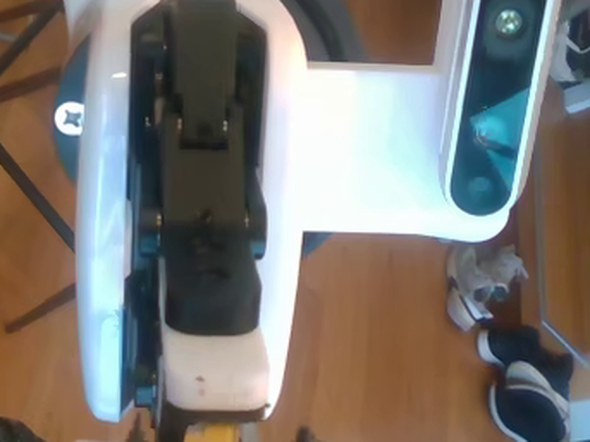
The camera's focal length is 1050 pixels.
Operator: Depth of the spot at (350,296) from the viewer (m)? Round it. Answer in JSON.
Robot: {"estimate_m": 2.8}
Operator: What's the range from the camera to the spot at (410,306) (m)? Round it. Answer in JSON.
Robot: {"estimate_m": 3.1}
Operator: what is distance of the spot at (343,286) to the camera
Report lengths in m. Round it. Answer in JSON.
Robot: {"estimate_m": 2.8}
